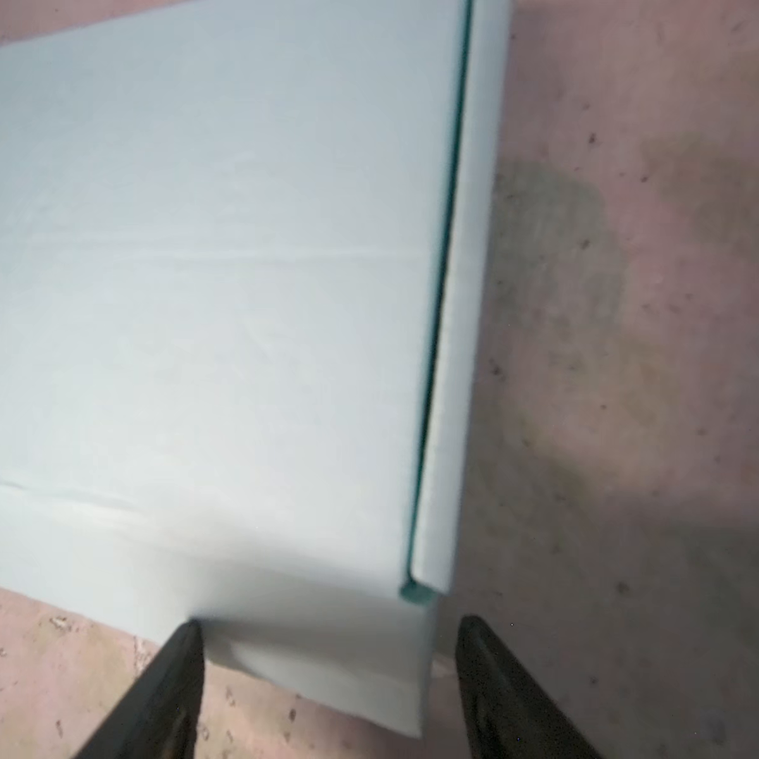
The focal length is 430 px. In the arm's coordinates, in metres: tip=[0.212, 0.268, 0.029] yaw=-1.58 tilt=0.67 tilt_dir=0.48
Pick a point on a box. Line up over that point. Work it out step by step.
Box: at (166, 422)
Going straight down, the gripper lands at: (345, 613)
Gap right in the picture ≈ -0.021 m
Gap up in the picture ≈ 0.044 m
Picture right, in the arm's axes = (cos(yaw), sin(yaw)) = (cos(-1.58), sin(-1.58)) = (-0.009, -1.000)
Picture up, in the arm's axes = (-sin(yaw), cos(yaw)) = (1.000, -0.009)
Move = gap right * picture right + gap up * picture up = -0.021 * (-0.009, -1.000) + 0.044 * (1.000, -0.009) = (0.044, 0.021) m
Target = tip + move = (0.212, 0.268) + (0.044, 0.021) = (0.256, 0.289) m
Distance to move = sqrt(0.044^2 + 0.021^2) = 0.049 m
Already lined up (within 0.02 m)? 0.049 >= 0.02, so no
